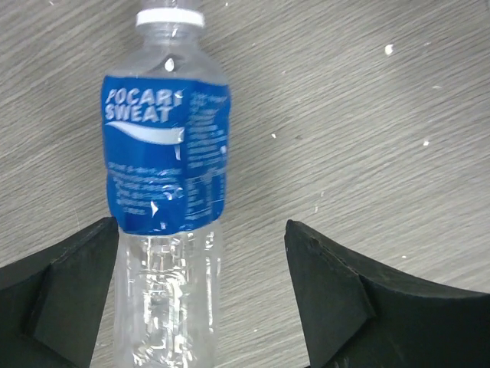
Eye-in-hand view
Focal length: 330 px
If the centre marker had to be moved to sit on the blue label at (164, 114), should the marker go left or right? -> left
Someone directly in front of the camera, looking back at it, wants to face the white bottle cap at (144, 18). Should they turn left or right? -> right
